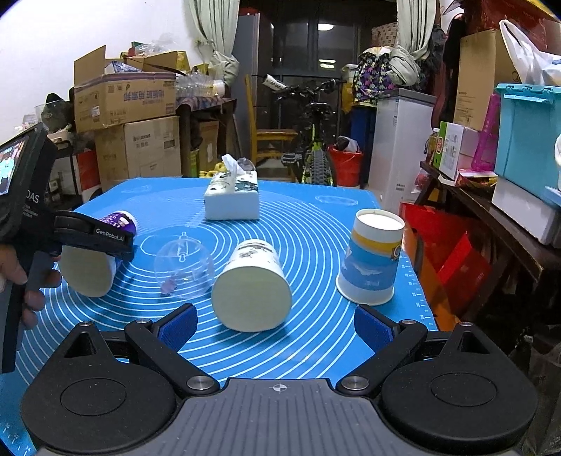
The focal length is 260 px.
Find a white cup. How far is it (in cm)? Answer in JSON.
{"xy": [252, 284], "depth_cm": 20.5}
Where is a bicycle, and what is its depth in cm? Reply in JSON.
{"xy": [316, 140], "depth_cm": 111.1}
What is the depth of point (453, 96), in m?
0.83
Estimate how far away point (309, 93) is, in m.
1.33
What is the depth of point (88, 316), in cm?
21.6
